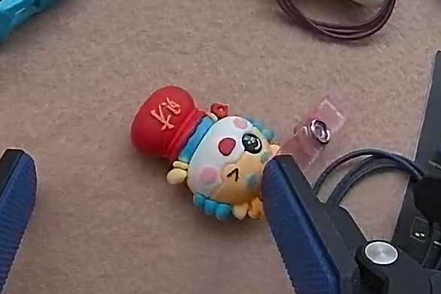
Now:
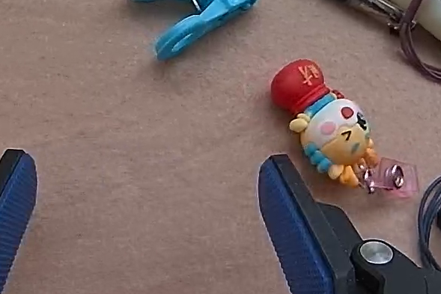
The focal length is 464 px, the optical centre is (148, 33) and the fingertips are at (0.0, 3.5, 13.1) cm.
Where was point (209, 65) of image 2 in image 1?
[26, 57]
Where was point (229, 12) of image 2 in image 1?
out of view
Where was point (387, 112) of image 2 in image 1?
[261, 86]
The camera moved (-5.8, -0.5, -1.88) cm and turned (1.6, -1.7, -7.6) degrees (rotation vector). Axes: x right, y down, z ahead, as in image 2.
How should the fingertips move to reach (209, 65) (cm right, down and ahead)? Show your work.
Match in image 1: (26, 57)
Lens distortion: small
With the camera's turn undone = (26, 57) rotated by (-1.6, 1.7, 7.6) degrees = (37, 54)
Shift in x = 37 - 209 = -172 px
Pixels from centre = 37 - 148 = -111 px
Depth = (focal length * move right - pixels from centre * move ahead) / shift = (464 * (-5.8) - (-111) * (-1.88)) / (-172) = (-2691.2 - 208.68) / (-172) = -2899.88 / (-172) = 16.9 cm
Right of the camera = (x - centre x) * depth / focal length = (209 - 148) * 16.9 / 464 = 2.2 cm
Down from the camera = (y - centre y) * depth / focal length = (65 - 33) * 16.9 / 464 = 1.2 cm
From the fingertips = (right, down, depth) - fingertips = (2.2, 1.2, 16.9) - (0.0, 3.5, 13.1) = (2.2, -2.3, 3.8) cm
Would closing now pinch that exact spot? no
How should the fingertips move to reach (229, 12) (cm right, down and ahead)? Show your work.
Match in image 1: out of view, so can't triangulate
Estimated depth ~ 16.7 cm
Right of the camera = (x - centre x) * depth / focal length = (229 - 148) * 16.7 / 464 = 2.9 cm
Down from the camera = (y - centre y) * depth / focal length = (12 - 33) * 16.7 / 464 = -0.8 cm
From the fingertips = (right, down, depth) - fingertips = (2.9, -0.8, 16.7) - (0.0, 3.5, 13.1) = (2.9, -4.3, 3.6) cm
Would closing now pinch that exact spot? no
